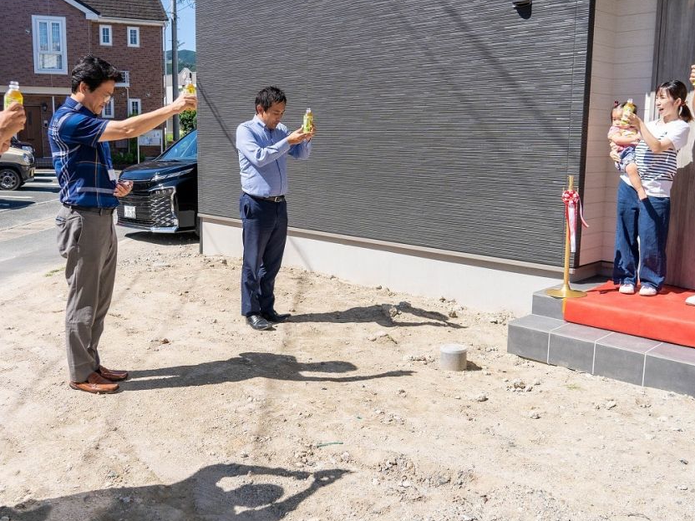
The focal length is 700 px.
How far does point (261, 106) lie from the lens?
5656mm

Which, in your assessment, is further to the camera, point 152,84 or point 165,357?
point 152,84

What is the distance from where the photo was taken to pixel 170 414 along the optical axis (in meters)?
4.06

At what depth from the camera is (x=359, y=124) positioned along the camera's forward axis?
23.0ft

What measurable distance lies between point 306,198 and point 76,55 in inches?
1044

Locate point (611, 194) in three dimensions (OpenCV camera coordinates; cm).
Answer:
(218, -54, 582)

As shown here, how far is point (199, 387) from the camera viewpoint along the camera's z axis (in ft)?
14.7

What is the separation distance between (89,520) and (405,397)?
2.03m

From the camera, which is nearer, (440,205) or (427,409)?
(427,409)

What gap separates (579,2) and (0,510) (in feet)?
16.4

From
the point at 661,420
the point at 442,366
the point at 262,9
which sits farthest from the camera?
the point at 262,9

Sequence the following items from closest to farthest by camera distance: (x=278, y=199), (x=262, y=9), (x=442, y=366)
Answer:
1. (x=442, y=366)
2. (x=278, y=199)
3. (x=262, y=9)

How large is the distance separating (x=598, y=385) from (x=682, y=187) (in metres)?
1.85

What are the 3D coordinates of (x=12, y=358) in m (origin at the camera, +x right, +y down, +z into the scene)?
(-2.43, 0.71, 5.03)

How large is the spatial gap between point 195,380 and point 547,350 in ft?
7.93

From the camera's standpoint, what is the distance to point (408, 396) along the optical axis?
4387mm

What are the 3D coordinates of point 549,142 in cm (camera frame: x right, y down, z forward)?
(160, -94, 557)

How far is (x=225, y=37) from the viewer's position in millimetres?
8450

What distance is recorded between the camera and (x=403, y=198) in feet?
22.0

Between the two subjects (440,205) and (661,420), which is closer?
(661,420)

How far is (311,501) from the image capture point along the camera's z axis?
3.14 metres

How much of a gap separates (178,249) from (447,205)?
456 centimetres

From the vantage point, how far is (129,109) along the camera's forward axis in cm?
3174
